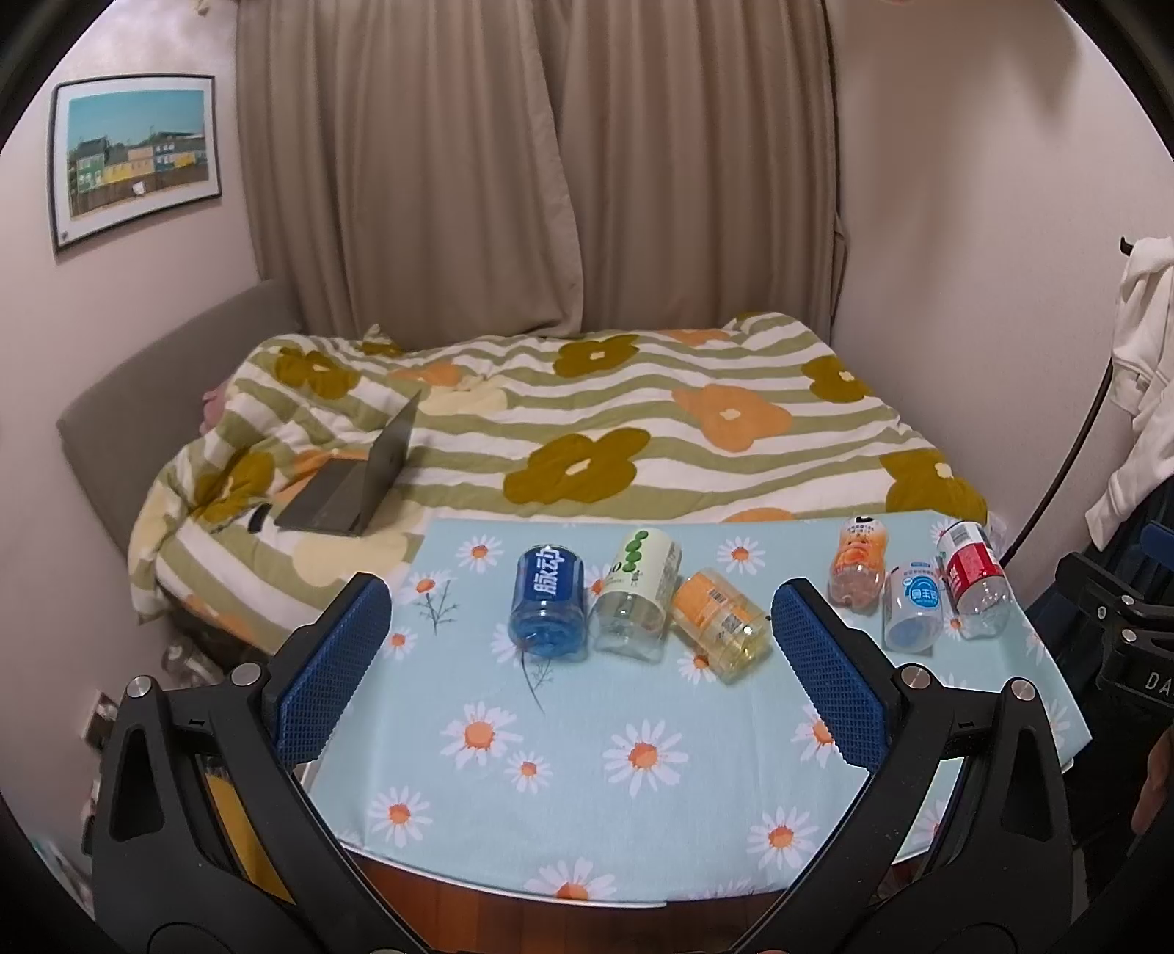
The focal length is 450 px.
more remote of the daisy-print tablecloth at [646, 808] and the blue cup at [547, 601]: The blue cup.
the flowered striped quilt at [588, 440]-the yellow-orange cup at [720, 623] closer to camera: The yellow-orange cup.
the white-green cup at [636, 591] est. width: 2.4 inches.
distance the blue cup at [547, 601] to the yellow-orange cup at [720, 623]: 5.6 inches.
